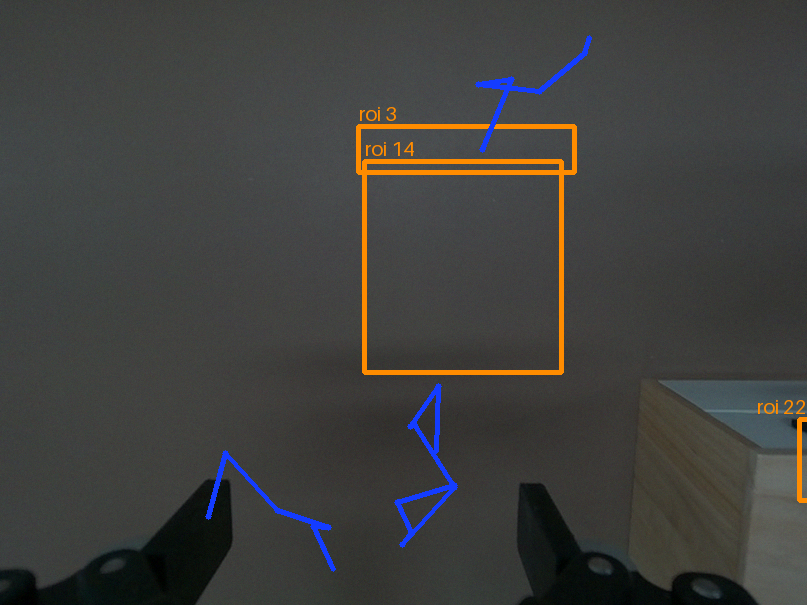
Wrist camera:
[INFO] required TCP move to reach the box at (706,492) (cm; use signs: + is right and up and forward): +27, -12, +25
